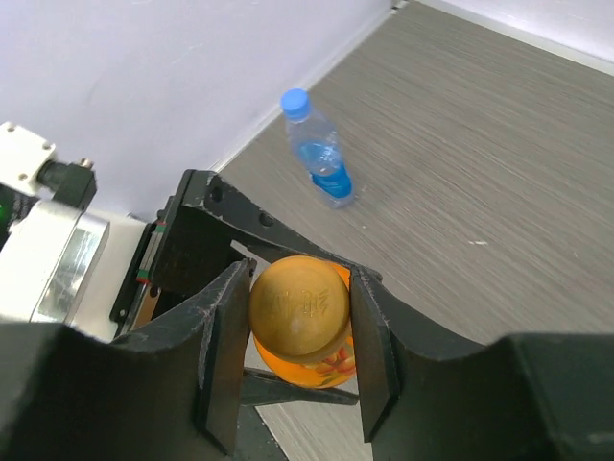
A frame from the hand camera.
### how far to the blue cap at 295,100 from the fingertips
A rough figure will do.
12 inches

